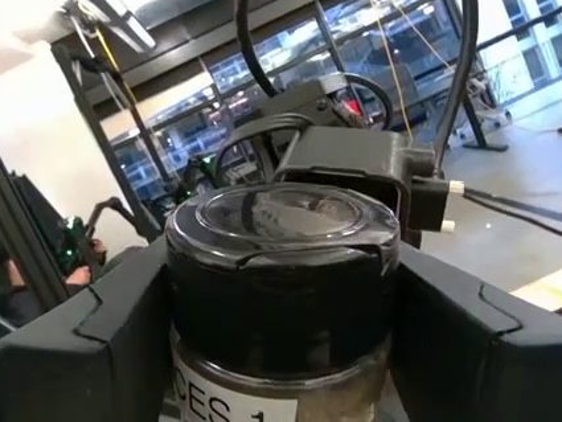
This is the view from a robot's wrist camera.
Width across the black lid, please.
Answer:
4.0 cm.
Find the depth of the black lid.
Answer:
7.7 cm.
